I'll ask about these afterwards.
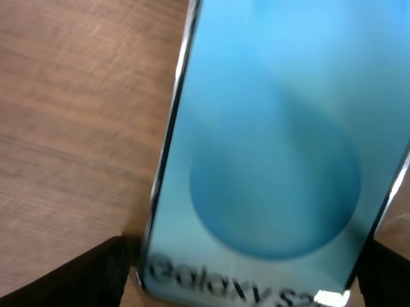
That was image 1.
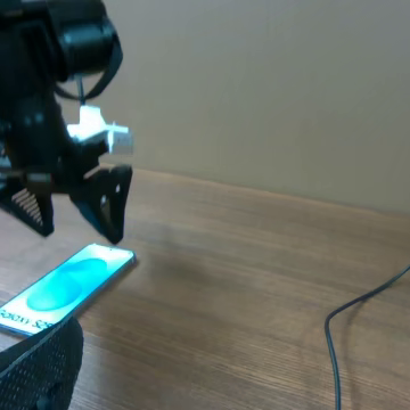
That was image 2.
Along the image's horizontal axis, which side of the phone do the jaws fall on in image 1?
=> Left.
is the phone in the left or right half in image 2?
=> Left.
